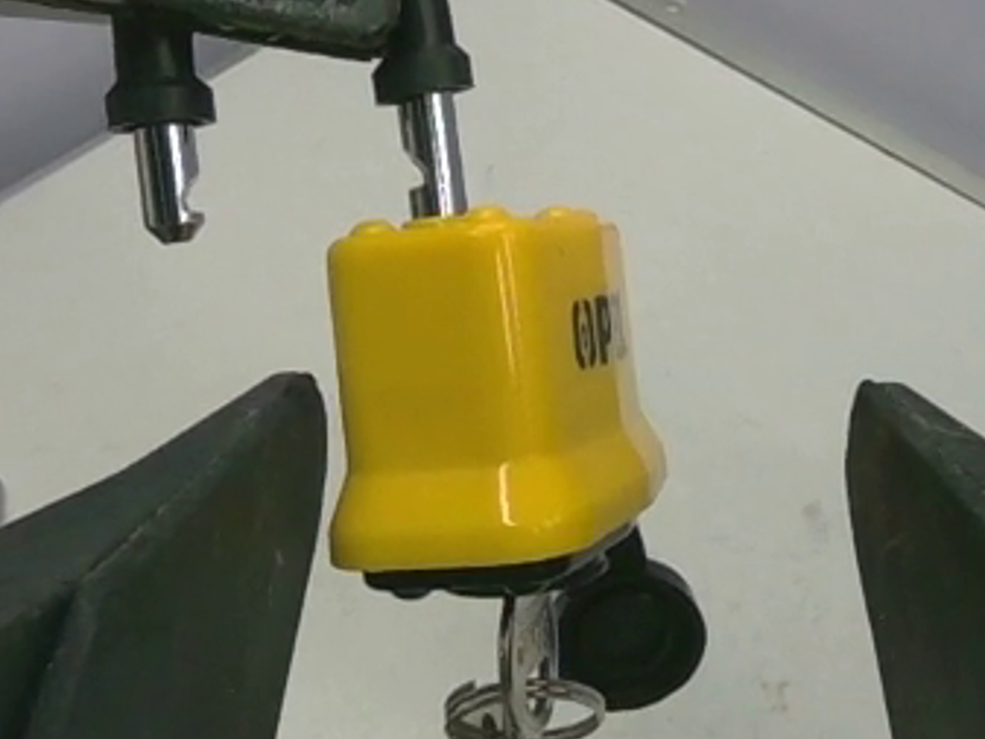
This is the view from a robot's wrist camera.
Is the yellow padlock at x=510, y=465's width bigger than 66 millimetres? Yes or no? no
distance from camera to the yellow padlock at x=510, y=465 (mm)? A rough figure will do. The yellow padlock at x=510, y=465 appears at a camera distance of 120 millimetres.
